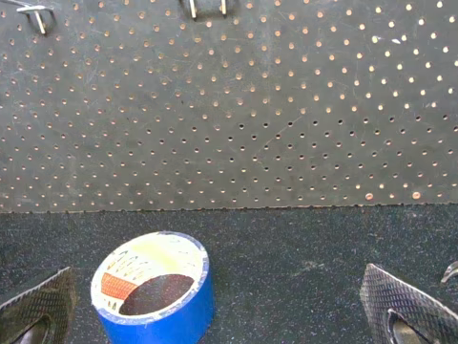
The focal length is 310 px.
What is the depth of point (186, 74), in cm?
31.1
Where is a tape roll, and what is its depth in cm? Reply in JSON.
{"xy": [151, 283], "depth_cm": 28.8}
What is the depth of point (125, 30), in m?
0.30
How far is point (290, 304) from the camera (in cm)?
25.9
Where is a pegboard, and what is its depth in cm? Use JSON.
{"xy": [295, 103], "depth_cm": 31.3}
